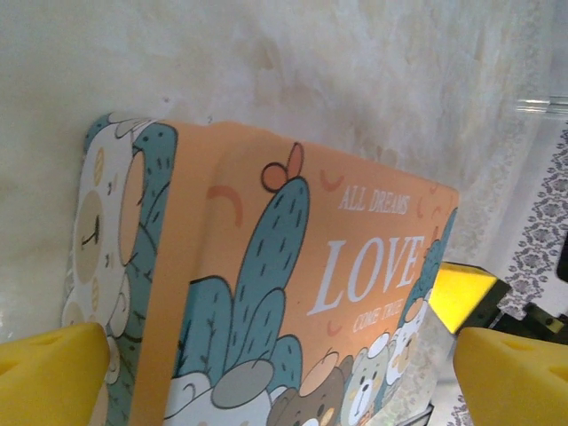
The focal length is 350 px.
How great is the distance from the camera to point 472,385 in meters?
0.086

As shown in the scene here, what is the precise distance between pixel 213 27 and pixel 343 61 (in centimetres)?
9.2

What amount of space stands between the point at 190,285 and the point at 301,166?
0.121 feet

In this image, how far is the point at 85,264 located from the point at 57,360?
1.59 inches

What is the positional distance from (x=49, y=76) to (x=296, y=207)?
0.084 metres

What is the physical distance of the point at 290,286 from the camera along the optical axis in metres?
0.094

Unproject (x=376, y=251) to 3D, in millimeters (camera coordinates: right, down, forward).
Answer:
(37, 13, 129)

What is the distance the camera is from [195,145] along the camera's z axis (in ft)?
0.241

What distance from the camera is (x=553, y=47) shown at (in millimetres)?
642

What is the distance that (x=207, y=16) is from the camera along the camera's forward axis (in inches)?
5.25

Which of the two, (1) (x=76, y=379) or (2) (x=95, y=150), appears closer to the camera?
(1) (x=76, y=379)

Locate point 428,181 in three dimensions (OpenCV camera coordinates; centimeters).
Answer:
(6.6, -1.5, 15.3)

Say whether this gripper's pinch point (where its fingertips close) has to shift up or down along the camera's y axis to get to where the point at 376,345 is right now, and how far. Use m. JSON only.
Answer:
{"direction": "down", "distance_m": 0.025}

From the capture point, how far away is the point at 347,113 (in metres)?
0.218

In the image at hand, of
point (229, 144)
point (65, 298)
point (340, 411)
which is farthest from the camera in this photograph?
point (340, 411)

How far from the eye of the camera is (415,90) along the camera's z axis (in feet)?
0.911

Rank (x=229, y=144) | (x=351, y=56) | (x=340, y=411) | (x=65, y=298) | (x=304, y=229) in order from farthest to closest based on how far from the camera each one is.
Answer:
(x=351, y=56) > (x=340, y=411) > (x=65, y=298) > (x=304, y=229) > (x=229, y=144)

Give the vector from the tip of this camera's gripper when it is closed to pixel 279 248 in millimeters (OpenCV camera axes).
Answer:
(-1, -26, -8)

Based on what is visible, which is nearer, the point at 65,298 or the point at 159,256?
the point at 159,256

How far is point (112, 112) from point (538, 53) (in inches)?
26.69

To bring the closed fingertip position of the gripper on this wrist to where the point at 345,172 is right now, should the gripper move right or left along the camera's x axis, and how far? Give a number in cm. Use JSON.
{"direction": "right", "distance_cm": 1.8}

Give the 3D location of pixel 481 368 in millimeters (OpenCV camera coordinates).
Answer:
(49, 37, 83)

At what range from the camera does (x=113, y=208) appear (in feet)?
0.314

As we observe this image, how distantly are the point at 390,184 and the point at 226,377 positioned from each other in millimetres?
81

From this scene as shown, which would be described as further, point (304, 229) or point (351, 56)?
point (351, 56)

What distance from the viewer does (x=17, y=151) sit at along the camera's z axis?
10.2cm

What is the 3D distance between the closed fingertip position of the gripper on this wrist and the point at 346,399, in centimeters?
7.8
